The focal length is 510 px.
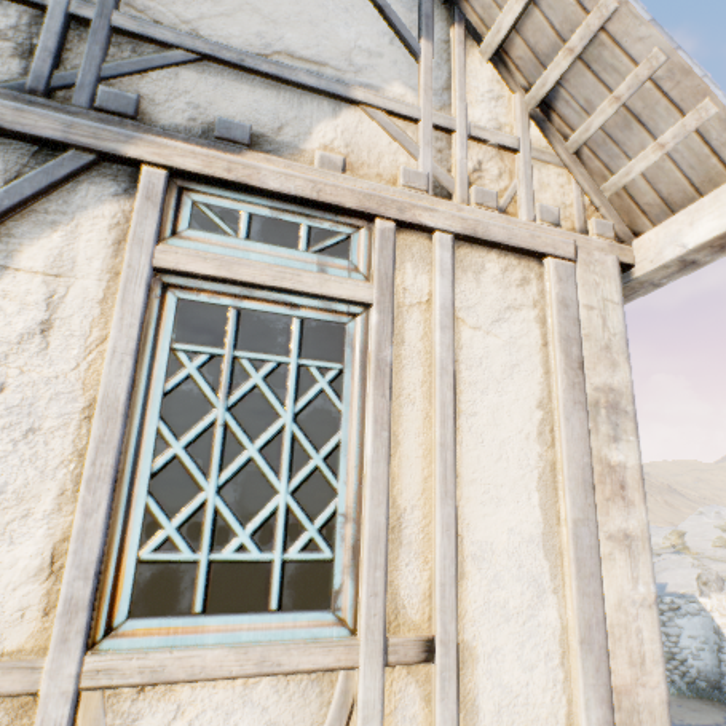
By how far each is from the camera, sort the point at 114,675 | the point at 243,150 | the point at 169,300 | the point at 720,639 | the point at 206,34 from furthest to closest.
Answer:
1. the point at 720,639
2. the point at 206,34
3. the point at 243,150
4. the point at 169,300
5. the point at 114,675

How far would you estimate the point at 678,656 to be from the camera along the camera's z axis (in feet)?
56.7

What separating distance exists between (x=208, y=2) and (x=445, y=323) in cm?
202

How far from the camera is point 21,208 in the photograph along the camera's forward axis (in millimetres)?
1995

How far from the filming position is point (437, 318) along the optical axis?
2363 mm

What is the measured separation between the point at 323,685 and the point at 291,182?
203 cm

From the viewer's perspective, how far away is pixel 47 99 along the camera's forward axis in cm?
220

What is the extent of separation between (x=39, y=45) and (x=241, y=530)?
2.20 metres

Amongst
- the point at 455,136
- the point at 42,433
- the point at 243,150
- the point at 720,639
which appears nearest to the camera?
the point at 42,433

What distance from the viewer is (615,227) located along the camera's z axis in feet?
10.0

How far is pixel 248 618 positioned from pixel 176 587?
0.89 feet

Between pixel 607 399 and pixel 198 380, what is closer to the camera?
pixel 198 380

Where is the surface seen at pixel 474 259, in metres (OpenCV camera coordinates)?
(0.58, -0.53, 2.57)

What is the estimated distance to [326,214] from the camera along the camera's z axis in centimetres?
238

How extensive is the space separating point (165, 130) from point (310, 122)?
2.31ft

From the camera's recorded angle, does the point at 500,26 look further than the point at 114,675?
Yes

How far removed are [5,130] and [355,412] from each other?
1.70 m

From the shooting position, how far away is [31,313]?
191 centimetres

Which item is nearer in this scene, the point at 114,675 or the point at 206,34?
the point at 114,675

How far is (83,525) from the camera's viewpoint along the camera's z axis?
1747 mm

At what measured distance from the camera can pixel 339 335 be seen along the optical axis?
2236mm

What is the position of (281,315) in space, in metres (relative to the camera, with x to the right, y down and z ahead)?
(-0.34, -0.20, 2.18)

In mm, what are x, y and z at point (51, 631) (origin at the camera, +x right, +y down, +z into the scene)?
(-975, 848, 1681)
